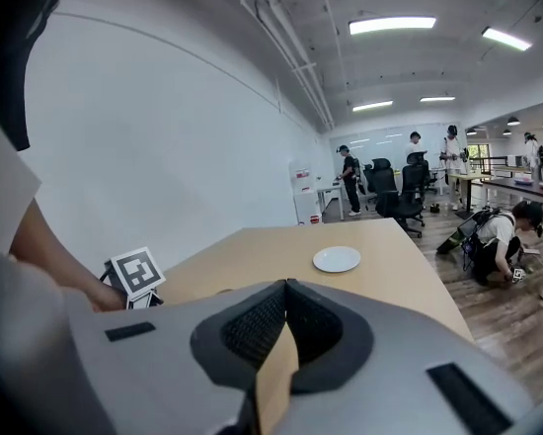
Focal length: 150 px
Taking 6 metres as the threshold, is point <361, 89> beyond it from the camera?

No.

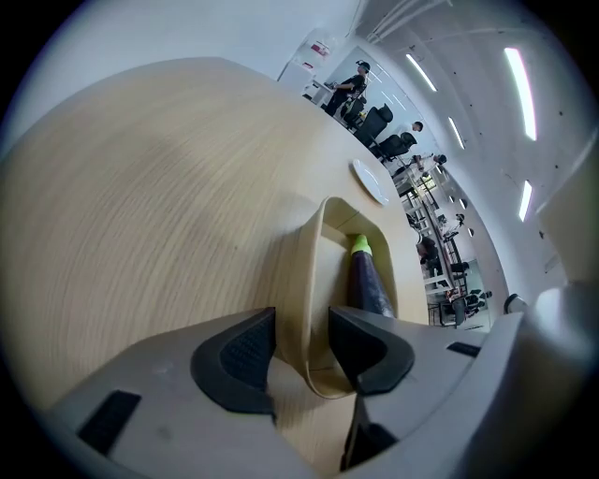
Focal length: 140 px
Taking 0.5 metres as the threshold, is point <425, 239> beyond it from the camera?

Yes.

